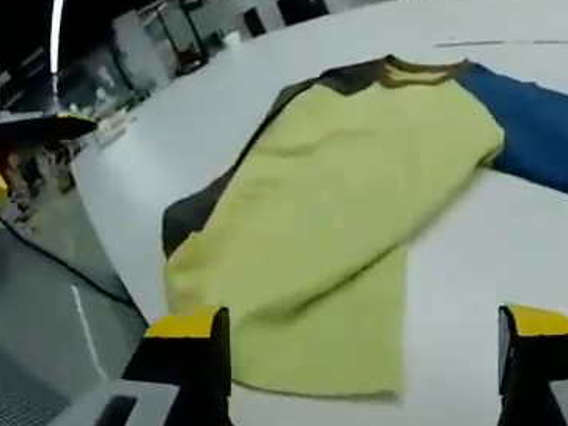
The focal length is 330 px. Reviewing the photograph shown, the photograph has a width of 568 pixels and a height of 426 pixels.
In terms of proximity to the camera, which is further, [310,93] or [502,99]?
[310,93]

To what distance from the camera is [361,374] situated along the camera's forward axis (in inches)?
6.37

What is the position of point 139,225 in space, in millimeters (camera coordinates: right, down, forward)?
(-211, 24, 451)

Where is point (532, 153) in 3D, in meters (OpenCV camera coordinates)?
(0.191, -0.042, 0.203)

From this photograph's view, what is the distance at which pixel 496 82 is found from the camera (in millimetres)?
295

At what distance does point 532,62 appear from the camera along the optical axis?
302 millimetres

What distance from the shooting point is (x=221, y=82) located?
99.0cm

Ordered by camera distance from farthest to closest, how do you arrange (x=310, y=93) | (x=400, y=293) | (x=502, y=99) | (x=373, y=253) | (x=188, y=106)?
(x=188, y=106) → (x=310, y=93) → (x=502, y=99) → (x=373, y=253) → (x=400, y=293)

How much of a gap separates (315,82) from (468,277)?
34.7cm

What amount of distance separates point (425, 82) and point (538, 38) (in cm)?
22.4

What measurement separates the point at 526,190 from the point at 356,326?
0.15 metres

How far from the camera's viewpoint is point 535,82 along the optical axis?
270 millimetres

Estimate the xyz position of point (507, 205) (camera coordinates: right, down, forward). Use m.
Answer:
(0.151, -0.001, 0.192)

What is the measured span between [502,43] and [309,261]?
1.464 feet

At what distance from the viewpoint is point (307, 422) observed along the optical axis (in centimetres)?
15.8

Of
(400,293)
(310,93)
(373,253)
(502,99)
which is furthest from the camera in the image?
(310,93)

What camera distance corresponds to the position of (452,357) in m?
0.14

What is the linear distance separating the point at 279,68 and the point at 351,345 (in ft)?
2.44

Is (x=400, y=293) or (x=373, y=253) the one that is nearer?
(x=400, y=293)

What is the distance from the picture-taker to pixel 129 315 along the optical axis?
32.4 cm

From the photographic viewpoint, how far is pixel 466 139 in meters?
0.25

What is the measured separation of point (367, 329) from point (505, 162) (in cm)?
16.4

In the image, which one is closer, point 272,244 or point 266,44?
point 272,244
